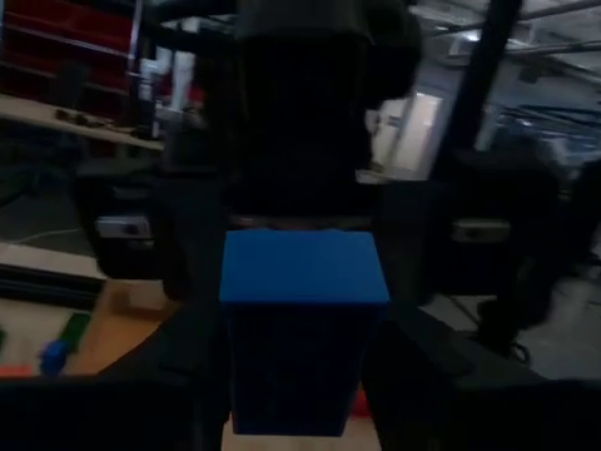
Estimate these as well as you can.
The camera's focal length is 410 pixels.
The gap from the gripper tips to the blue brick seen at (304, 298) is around 1 inch.
